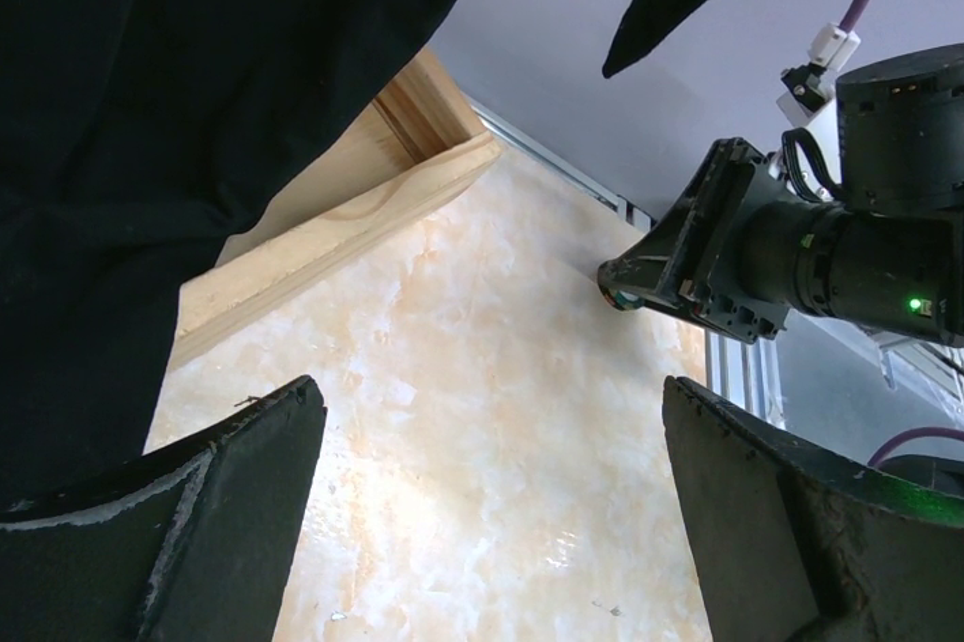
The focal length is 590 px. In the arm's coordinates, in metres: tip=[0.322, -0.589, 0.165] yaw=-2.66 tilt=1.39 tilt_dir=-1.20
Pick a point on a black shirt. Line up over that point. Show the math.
Black shirt: pixel (55, 193)
Where the gripper would land: (321, 491)
Error right in the picture ≈ -0.118 m
Error up in the picture ≈ 0.071 m
Picture right, in the arm's axes = (cos(yaw), sin(yaw)) = (cos(-2.66), sin(-2.66)) = (-0.886, -0.463)
Picture up, in the arm's axes = (-sin(yaw), cos(yaw)) = (0.463, -0.886)
Move = error right × picture right + error up × picture up = -0.118 × (-0.886, -0.463) + 0.071 × (0.463, -0.886) = (0.137, -0.008) m
New position = tip + move = (0.322, -0.589) + (0.137, -0.008) = (0.459, -0.597) m
Distance to move = √(0.137² + (-0.008)²) = 0.137 m
Lined up before the move (within 0.02 m)? 0.137 ≥ 0.02, so no
